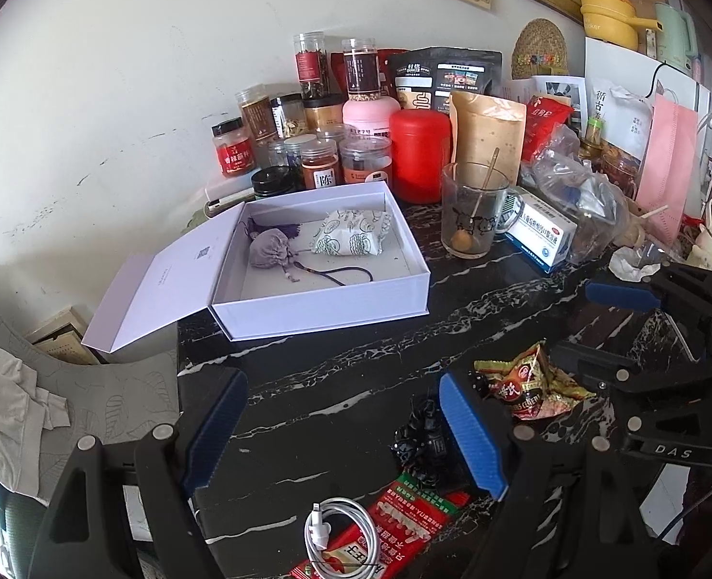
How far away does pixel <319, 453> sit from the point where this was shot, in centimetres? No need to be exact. around 22 centimetres
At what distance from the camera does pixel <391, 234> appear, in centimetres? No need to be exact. around 43 centimetres
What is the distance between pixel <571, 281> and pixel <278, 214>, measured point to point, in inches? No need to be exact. around 18 inches
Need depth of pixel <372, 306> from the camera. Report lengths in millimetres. around 303 millimetres
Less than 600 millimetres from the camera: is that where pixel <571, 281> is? yes
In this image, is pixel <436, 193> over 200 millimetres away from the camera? yes
